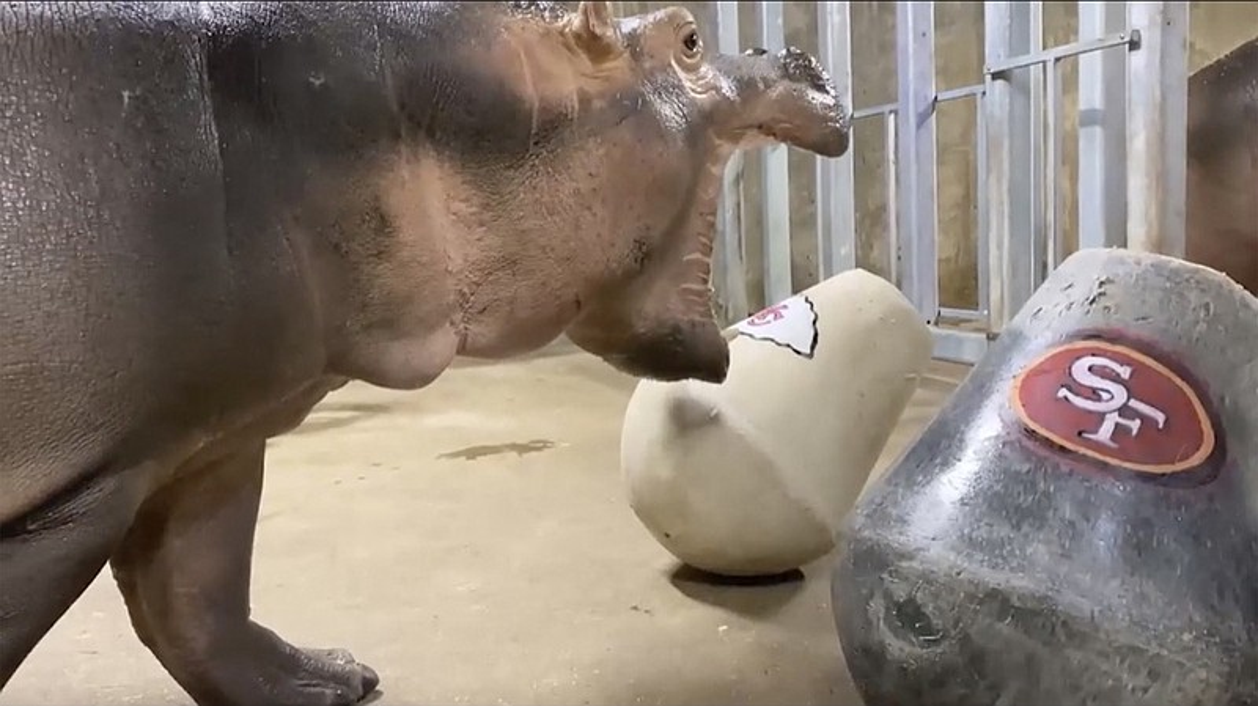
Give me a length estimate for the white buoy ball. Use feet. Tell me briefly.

Around 2.2ft, longest side.

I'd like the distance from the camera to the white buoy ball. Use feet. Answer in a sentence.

I'd estimate 12.9ft.

